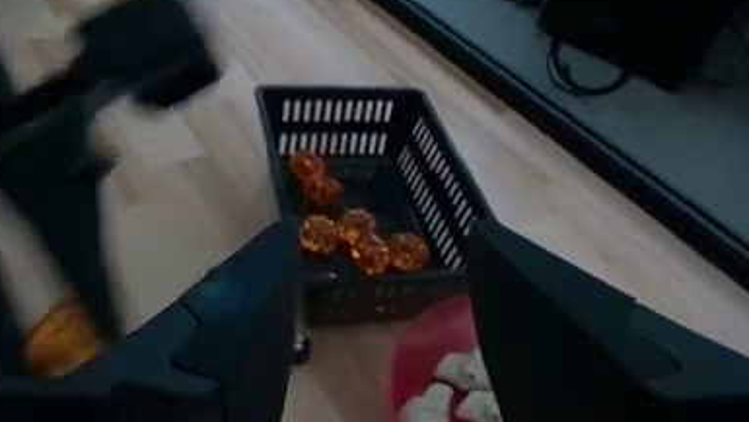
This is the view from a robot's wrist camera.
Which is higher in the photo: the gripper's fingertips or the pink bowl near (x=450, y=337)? The gripper's fingertips
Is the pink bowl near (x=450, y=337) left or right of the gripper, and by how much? Right 53 millimetres
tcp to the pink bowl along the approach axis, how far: About 156 millimetres
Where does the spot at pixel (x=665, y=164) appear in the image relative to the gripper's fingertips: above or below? Above
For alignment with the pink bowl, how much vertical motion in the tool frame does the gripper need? Down 141 millimetres
